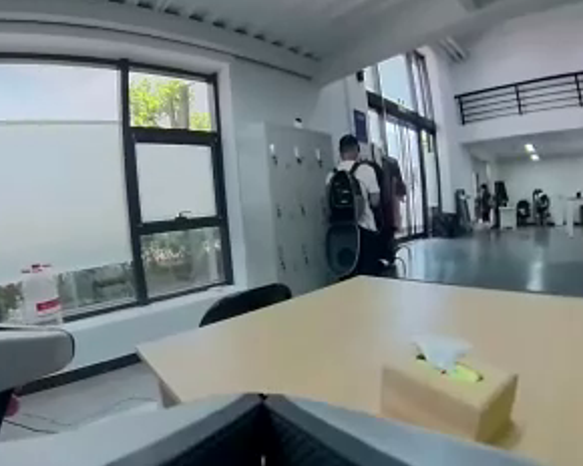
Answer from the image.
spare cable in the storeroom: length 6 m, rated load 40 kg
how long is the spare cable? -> 6 m
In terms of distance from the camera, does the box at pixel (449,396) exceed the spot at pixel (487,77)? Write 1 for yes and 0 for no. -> 0
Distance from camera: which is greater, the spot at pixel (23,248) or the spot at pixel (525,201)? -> spot at pixel (525,201)
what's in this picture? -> A bright indoor space with a light wood table in front, a person wearing a backpack near grey lockers, and large windows.
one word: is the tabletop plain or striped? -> Plain
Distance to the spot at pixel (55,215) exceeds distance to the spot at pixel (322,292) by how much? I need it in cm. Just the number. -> 78
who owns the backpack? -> Can't tell from the photo.
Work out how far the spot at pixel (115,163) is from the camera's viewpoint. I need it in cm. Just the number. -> 219
